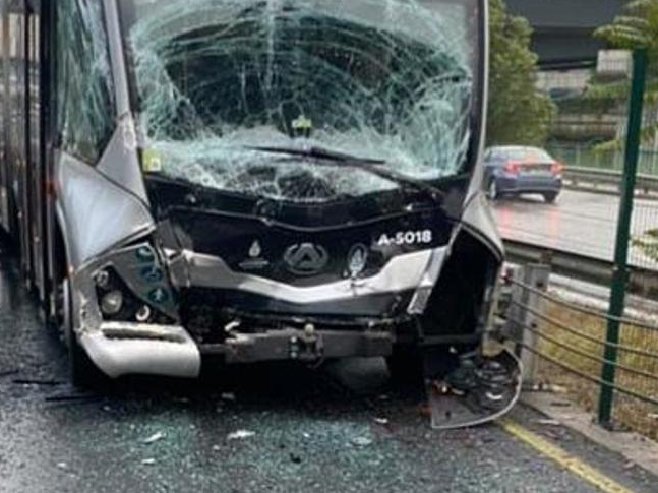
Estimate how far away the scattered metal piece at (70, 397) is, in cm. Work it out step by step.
Opposite edges: (44, 397), (97, 394)
Real size ≈ 34.8 cm
Size in pixels = √((97 − 44)² + (397 − 394)²) = 53 px
Focal length ≈ 990 px
Distance = focal length × real size / size in pixels = 990 × 34.8 / 53 = 650.0 cm
